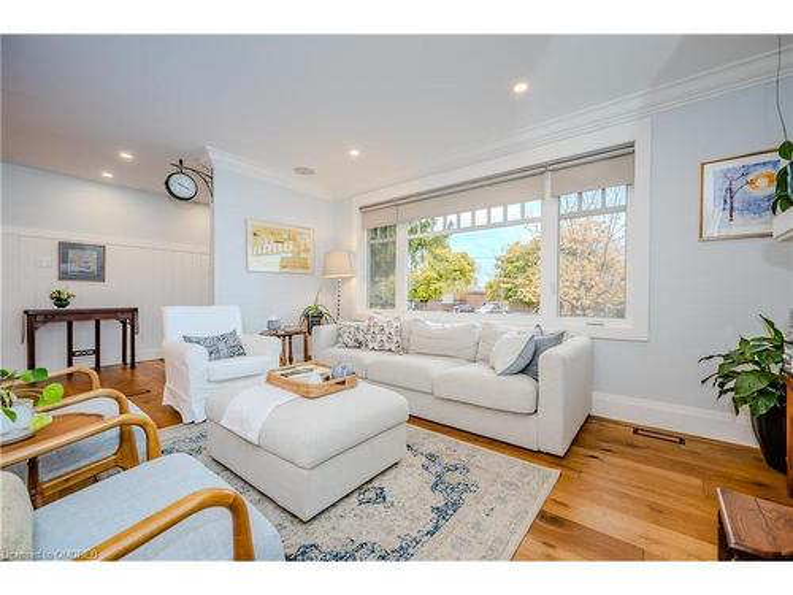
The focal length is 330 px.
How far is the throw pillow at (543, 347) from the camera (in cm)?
232.2
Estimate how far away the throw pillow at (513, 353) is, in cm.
229.7
